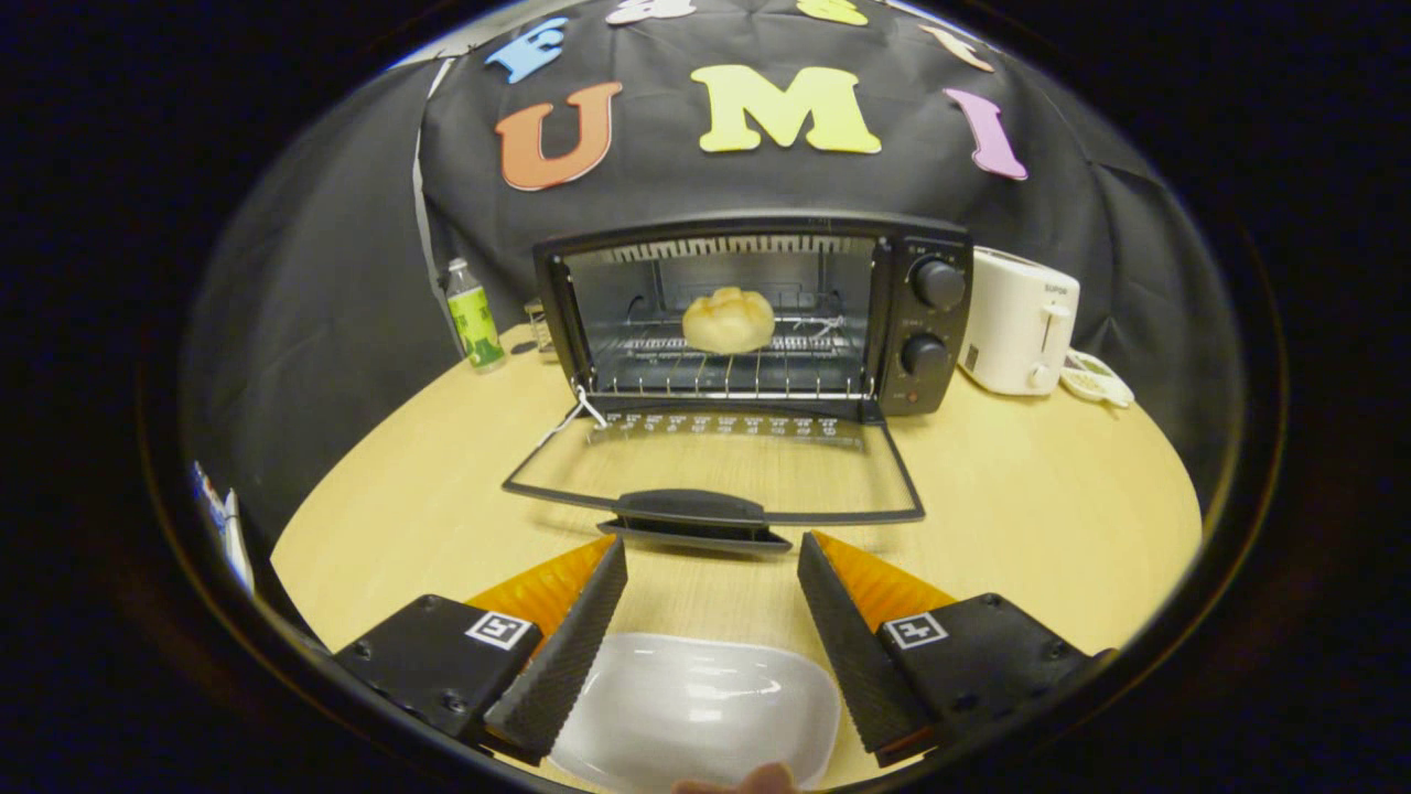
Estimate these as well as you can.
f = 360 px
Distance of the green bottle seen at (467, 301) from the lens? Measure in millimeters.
403 millimeters

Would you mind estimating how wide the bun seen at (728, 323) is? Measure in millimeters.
74 millimeters

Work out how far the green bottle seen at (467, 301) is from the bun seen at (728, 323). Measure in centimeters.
40.7 centimeters

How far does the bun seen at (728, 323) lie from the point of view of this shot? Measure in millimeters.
267 millimeters

